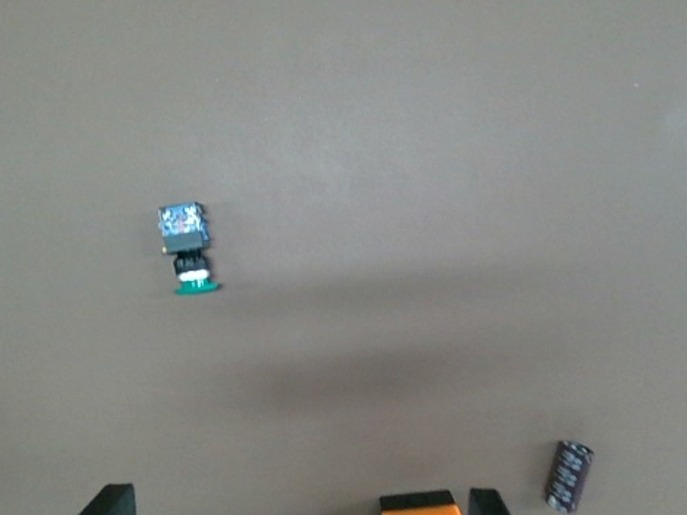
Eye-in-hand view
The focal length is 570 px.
| the spot at column 151, row 2 camera distance (cm) | 50.2 |
| the spot at column 170, row 322 camera distance (cm) | 52.4 |
| the spot at column 245, row 300 camera distance (cm) | 52.3 |
| the spot at column 302, row 195 camera distance (cm) | 51.7 |
